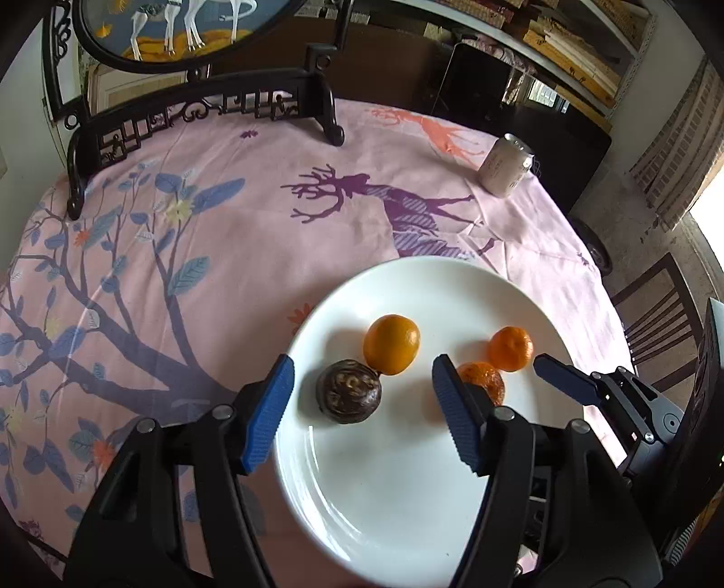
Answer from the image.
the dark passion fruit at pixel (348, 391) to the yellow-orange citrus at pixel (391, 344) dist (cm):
3.9
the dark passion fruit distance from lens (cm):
15.4
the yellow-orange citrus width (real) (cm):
3.6
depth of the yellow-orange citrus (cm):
16.9
